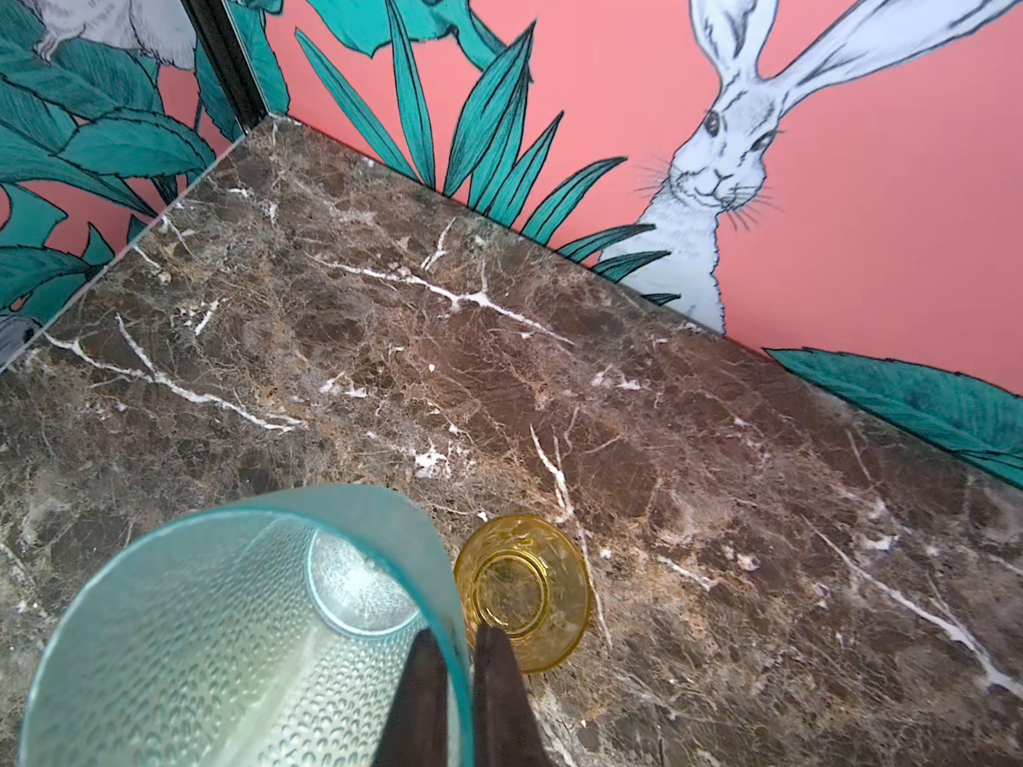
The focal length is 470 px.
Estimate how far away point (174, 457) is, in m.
0.419
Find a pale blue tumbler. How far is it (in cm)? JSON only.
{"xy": [220, 669], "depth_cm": 11.8}
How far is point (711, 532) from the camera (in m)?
0.379
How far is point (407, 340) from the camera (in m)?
0.455
